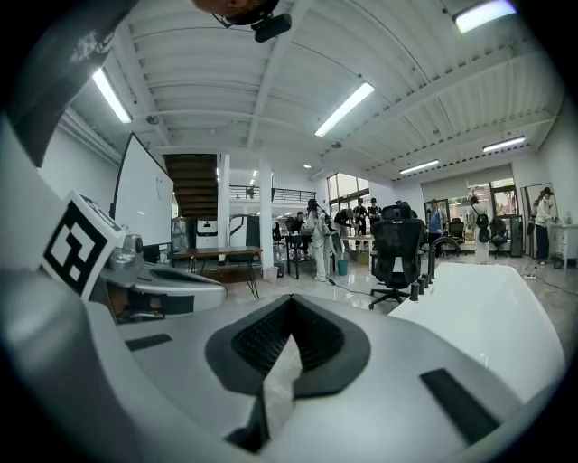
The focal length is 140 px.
[request] Depth of the surface at (192, 159) minus depth of the surface at (281, 285), in metres?
[reply] about 0.39m
[request] From the camera, how far is the surface at (228, 111), in metres?
[reply] about 1.56m
[request] How distant is the surface at (259, 226) from the surface at (380, 267), in metres?
[reply] about 2.51m
[request] Please compare the surface at (259, 226) and the surface at (380, 267) and say which is nearer to the camera.
[reply] the surface at (380, 267)
[request] Let me check the distance from the surface at (192, 159) to the surface at (197, 197). Measure in metres.
[reply] about 1.20m
[request] What's the distance from my viewpoint to the surface at (193, 136), in metres?
[reply] about 2.13m
[request] what is distance between the surface at (193, 136) and the surface at (281, 285)
Measure in metres.
[reply] about 3.43m
[request] Is distance camera to the surface at (197, 197) smaller than 2m? (yes/no)
[reply] no
